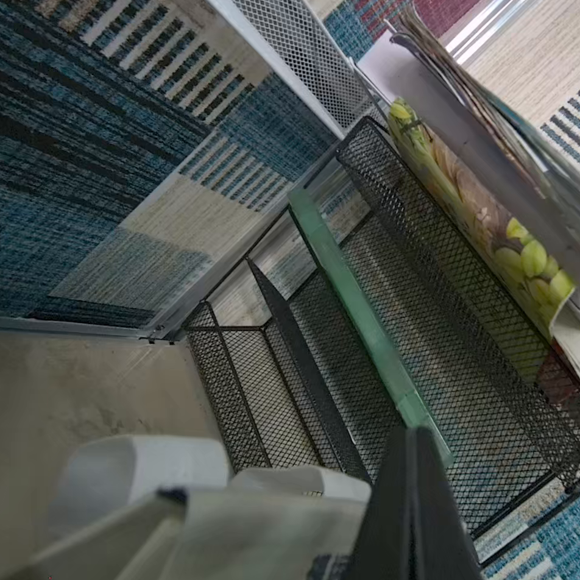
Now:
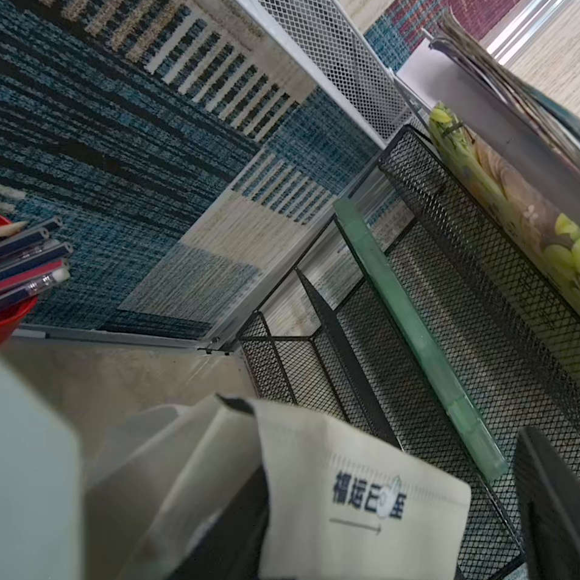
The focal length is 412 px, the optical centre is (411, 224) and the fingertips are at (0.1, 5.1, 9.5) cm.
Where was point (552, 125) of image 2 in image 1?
[507, 131]
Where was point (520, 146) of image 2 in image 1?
[476, 148]
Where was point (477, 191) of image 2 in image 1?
[434, 189]
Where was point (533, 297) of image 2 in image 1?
[484, 294]
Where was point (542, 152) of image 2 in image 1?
[497, 156]
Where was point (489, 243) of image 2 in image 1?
[444, 240]
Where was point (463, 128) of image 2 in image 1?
[421, 125]
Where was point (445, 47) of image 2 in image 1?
[406, 42]
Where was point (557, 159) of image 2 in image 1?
[510, 165]
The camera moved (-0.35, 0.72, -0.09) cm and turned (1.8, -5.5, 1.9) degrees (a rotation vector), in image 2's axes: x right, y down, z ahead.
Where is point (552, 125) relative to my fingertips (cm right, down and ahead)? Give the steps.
Same point in image 1: (507, 131)
Lens distortion: small
Corrected for the turn = (507, 131) rotated by (-1.8, 5.5, -1.9) degrees = (546, 138)
Disparity in y = 138 - 125 = 13 px
Pixels from centre = 138 - 224 = -86 px
Depth = (focal length * move down - pixels from centre * move ahead) / disparity = (412 * 0.72 - (-86) * (-0.09)) / 13 = (296.64 - 7.74) / 13 = 288.9 / 13 = 22.2 cm
Right of the camera: about 7.6 cm
Down from the camera: about -5.0 cm
Offset = (right, down, depth) - fingertips = (7.6, -5.0, 22.2) - (0.1, 5.1, 9.5) = (7.5, -10.1, 12.7) cm
Between the fingers? no
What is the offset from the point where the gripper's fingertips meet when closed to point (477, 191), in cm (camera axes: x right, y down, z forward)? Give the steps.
Same point in image 1: (434, 189)
Lens distortion: small
Corrected for the turn = (434, 189) rotated by (-1.8, 5.5, -1.9) degrees = (473, 200)
Disparity in y = 200 - 191 = 9 px, too small to triangulate
Estimated depth: about 30.9 cm
Right of the camera: about 5.0 cm
Down from the camera: about -2.3 cm
Offset = (right, down, depth) - fingertips = (5.0, -2.3, 30.9) - (0.1, 5.1, 9.5) = (4.9, -7.4, 21.4) cm
Between the fingers? no
